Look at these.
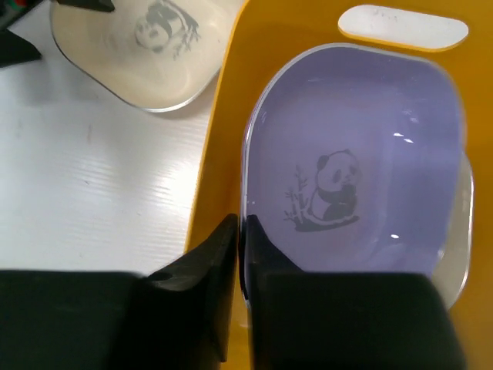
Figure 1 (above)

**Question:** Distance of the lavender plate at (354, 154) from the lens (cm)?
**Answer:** Approx. 19.9 centimetres.

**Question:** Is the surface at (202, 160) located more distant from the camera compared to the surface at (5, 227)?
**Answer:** No.

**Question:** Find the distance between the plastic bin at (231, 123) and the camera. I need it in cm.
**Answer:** Approx. 18.3 centimetres.

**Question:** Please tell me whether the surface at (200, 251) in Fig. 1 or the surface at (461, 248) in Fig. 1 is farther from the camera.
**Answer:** The surface at (461, 248) in Fig. 1.

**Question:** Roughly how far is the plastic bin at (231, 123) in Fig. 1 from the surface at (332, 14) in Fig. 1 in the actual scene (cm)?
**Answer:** Approx. 9.6 centimetres.

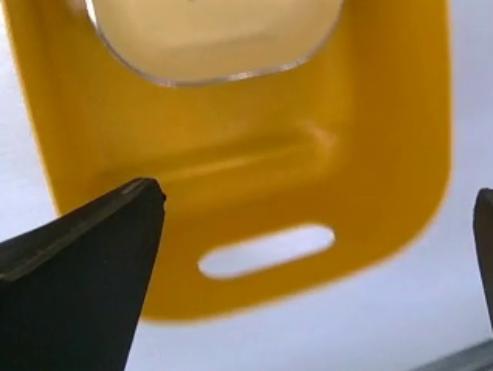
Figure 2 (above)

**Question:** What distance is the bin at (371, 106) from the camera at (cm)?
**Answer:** Approx. 39.8 centimetres.

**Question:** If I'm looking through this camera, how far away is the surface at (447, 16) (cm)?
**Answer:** Approx. 30.7 centimetres.

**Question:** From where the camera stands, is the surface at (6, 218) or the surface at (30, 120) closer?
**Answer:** The surface at (30, 120).

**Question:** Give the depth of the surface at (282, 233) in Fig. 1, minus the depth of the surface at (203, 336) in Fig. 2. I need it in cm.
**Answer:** -26.9 centimetres.

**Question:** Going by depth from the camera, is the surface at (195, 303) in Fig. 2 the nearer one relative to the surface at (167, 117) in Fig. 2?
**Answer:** Yes.

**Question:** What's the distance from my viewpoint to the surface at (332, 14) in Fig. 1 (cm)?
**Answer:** Approx. 19.1 centimetres.

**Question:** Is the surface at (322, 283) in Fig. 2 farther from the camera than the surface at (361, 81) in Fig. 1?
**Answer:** Yes.

